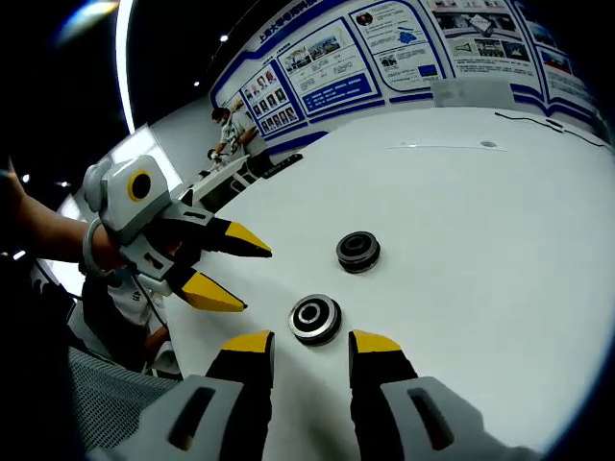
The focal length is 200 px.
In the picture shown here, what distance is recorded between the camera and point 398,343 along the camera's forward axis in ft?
0.40

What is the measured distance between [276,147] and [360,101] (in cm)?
199.7

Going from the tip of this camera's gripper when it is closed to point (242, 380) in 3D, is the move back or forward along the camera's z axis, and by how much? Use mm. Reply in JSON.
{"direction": "back", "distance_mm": 70}

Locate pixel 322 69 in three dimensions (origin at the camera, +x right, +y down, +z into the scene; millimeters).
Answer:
(133, -2009, 1825)

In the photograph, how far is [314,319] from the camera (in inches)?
5.71

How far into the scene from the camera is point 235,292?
0.24 meters

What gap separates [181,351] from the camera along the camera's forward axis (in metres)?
0.19

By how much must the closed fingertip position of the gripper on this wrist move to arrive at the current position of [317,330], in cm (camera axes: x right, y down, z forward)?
(0.1, 0.8, 1.4)

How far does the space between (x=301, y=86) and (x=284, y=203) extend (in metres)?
2.66

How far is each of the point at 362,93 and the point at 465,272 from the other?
2.41 metres

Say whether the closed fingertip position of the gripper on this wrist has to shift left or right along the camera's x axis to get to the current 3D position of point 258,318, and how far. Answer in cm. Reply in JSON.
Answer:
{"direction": "left", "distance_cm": 5.8}

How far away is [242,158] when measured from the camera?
6.488ft

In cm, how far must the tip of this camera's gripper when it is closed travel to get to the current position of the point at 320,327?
1.6

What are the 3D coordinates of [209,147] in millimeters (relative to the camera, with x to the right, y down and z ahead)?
(-2333, -2043, 3894)

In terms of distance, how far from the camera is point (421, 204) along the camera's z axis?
22.8 cm

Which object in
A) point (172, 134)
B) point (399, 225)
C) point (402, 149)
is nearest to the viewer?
point (399, 225)

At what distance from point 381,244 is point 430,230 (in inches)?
2.18

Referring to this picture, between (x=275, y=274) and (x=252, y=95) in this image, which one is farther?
(x=252, y=95)

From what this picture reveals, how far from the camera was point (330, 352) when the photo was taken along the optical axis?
0.14 meters

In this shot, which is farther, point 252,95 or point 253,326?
point 252,95

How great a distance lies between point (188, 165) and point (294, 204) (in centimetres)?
455.3

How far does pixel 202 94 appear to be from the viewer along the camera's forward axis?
11.211 feet

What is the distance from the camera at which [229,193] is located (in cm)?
229.8

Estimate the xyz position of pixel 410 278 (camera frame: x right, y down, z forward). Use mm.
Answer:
(87, 36, 160)

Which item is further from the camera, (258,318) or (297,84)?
(297,84)

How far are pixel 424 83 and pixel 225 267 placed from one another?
2222mm

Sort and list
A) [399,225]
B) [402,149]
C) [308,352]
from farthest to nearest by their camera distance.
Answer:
[402,149]
[399,225]
[308,352]
